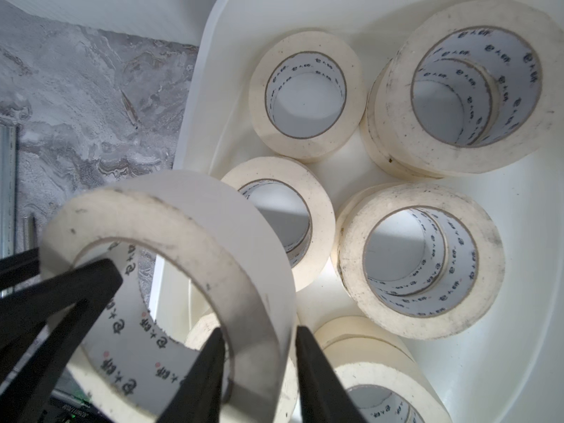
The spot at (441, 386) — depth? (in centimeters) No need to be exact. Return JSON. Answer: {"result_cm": 26}
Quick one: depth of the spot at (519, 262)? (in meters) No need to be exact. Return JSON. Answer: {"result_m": 0.24}
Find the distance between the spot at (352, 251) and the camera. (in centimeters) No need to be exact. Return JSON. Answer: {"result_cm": 20}
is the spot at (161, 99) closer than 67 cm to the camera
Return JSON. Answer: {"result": true}
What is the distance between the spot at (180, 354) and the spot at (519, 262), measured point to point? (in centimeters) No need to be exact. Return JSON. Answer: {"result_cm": 30}
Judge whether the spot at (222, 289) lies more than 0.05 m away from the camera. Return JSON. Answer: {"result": true}
